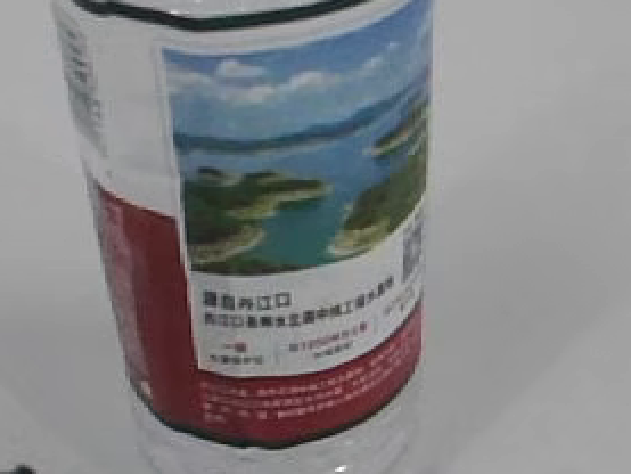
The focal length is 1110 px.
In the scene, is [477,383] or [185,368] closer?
[185,368]

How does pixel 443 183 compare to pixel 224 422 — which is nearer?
pixel 224 422

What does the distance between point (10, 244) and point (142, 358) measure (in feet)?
0.41

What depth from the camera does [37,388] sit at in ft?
0.90

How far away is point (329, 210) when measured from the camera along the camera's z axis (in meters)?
0.18

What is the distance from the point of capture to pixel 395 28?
169mm

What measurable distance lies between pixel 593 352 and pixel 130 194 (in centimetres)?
14.3

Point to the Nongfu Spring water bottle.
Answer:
(253, 181)

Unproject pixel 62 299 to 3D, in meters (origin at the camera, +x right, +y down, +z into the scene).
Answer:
(-0.067, 0.017, 0.300)

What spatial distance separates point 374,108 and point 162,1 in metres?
0.04

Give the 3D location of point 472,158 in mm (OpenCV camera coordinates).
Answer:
(49, -24, 347)

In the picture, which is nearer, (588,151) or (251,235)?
(251,235)

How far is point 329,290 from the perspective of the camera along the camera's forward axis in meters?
0.19

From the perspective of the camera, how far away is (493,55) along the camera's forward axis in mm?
396

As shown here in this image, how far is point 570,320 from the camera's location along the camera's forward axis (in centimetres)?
28.8

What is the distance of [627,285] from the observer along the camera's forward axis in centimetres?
29.7

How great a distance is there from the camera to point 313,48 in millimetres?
162

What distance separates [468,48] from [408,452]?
19.9cm
